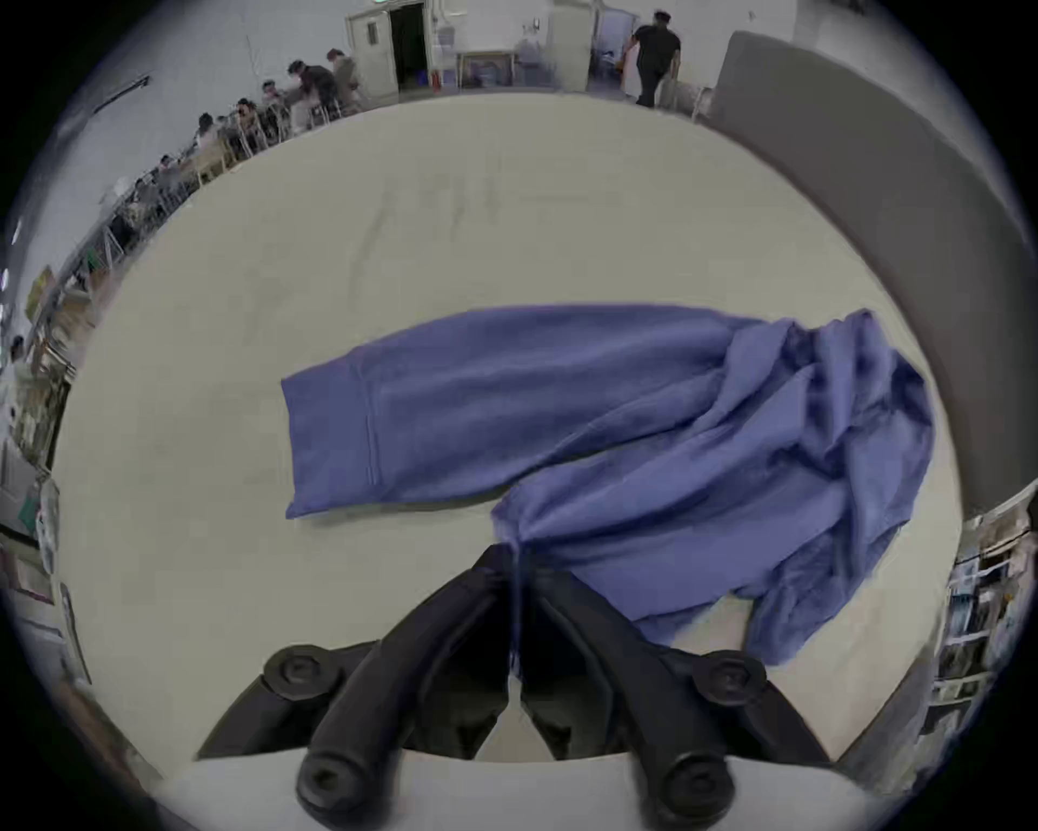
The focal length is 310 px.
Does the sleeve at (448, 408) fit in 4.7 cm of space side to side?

no

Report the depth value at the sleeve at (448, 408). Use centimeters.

16.0 cm

